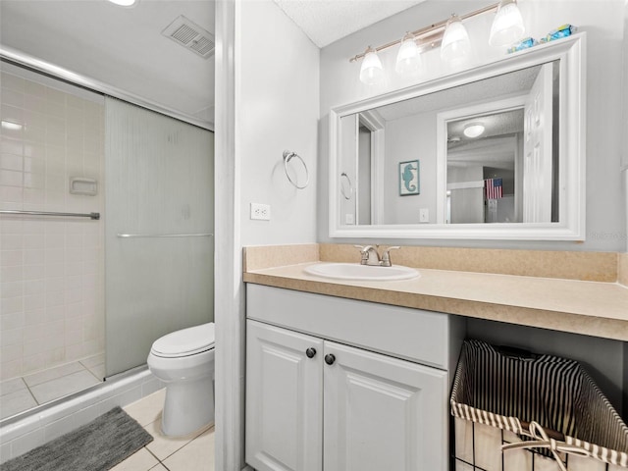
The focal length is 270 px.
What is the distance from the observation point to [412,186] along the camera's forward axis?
4.69 feet

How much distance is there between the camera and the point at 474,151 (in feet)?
4.14

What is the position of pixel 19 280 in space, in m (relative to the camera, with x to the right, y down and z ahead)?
(-2.12, 0.32, 1.96)

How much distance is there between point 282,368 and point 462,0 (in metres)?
1.83

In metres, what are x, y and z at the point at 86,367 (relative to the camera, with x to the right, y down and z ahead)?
(-1.75, 1.02, 2.10)

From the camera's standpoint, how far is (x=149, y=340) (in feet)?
6.35

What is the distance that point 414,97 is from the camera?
1409mm

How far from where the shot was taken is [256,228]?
1267 mm

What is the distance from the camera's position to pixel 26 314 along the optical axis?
78.0 inches

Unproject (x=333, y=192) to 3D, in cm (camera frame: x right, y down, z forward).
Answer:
(12, -26, 166)

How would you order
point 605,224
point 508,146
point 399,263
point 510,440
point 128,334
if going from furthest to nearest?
point 128,334, point 399,263, point 508,146, point 605,224, point 510,440

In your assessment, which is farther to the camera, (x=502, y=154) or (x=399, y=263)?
(x=399, y=263)

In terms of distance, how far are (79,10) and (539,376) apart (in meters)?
2.59

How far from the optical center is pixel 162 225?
2.04 m

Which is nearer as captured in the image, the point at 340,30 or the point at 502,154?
the point at 502,154

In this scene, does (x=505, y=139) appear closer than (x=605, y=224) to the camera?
No

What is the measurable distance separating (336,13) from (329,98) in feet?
1.36

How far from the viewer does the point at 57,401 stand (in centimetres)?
144

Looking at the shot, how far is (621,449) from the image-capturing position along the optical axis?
2.01ft

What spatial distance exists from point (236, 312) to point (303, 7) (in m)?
1.57

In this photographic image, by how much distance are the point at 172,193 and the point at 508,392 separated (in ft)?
7.56

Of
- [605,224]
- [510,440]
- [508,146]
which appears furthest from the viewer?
[508,146]

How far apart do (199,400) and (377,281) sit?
1265mm
